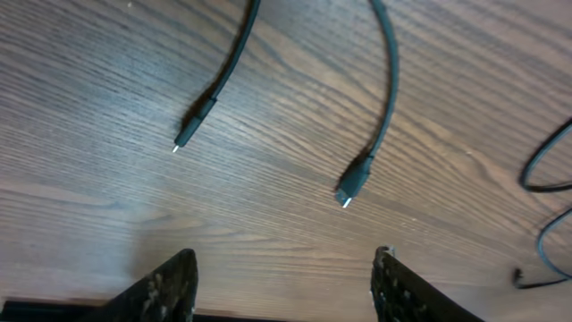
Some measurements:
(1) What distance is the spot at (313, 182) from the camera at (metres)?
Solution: About 0.218 metres.
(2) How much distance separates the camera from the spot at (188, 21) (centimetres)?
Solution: The depth is 12.9 centimetres.
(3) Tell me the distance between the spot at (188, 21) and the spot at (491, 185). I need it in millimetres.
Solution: Around 268 millimetres, point to point.
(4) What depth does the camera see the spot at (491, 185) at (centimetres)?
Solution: That's 25.2 centimetres.
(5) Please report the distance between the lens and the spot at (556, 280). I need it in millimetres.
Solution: Depth: 474 millimetres.
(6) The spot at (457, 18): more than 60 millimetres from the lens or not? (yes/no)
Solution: Yes
